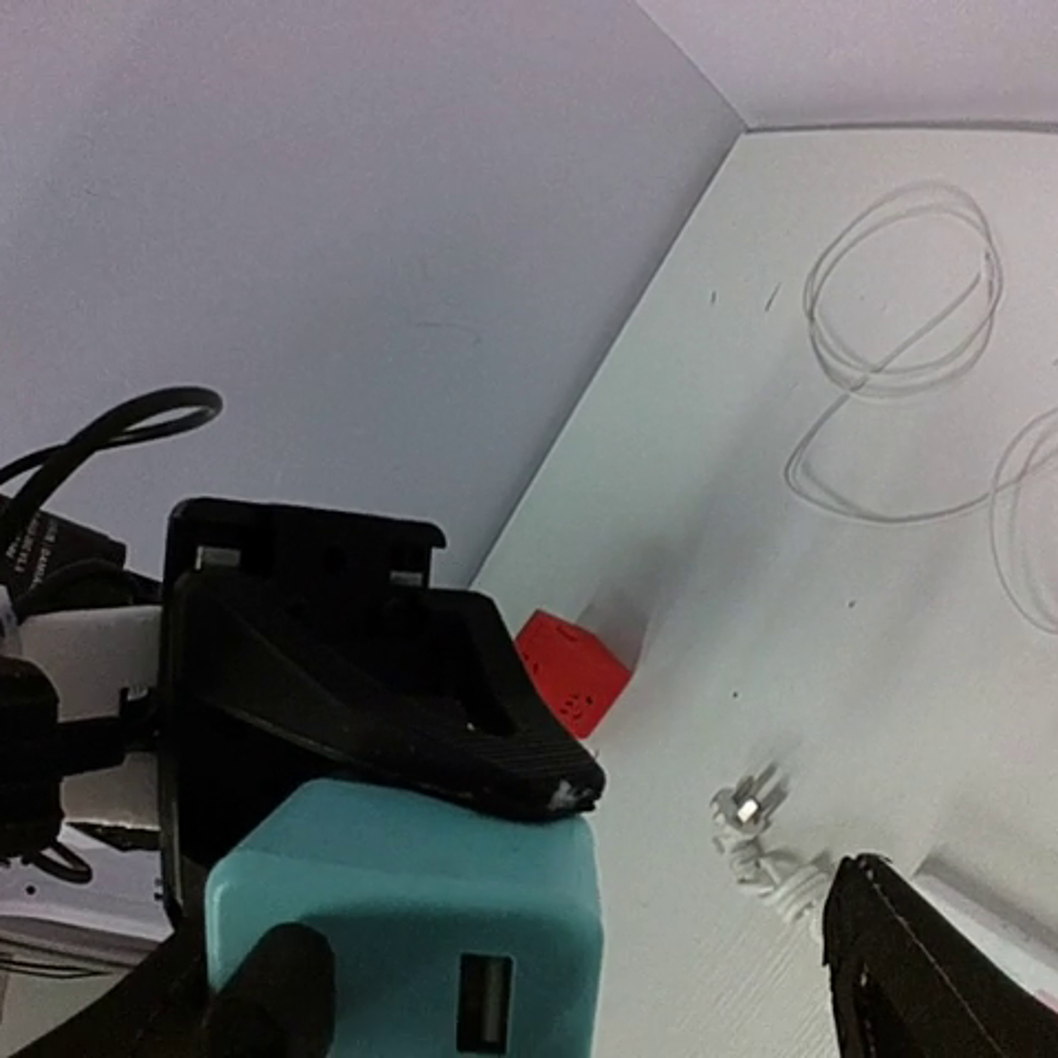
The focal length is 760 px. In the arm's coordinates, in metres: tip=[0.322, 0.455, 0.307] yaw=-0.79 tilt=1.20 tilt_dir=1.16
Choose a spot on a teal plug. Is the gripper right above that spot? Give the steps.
Teal plug: at (457, 915)
Where the gripper would land: (557, 917)
Error right in the image ≈ 0.016 m (measured in the arm's xy plane; from this camera angle, the point appears left of the landing spot)
Error up in the image ≈ -0.003 m
Image right, in the arm's axes = (cos(yaw), sin(yaw)) = (cos(-0.79), sin(-0.79)) = (0.704, -0.710)
Image up, in the arm's axes = (-sin(yaw), cos(yaw)) = (0.710, 0.704)
Move = error right · image right + error up · image up = 0.016 · (0.704, -0.710) + (-0.003) · (0.710, 0.704) = (0.009, -0.013) m
Goal = tip + move = (0.322, 0.455) + (0.009, -0.013) = (0.331, 0.442) m
Length of the move = √(0.009² + (-0.013)²) = 0.016 m
Lined up (within 0.02 m)? 0.016 < 0.02, so yes
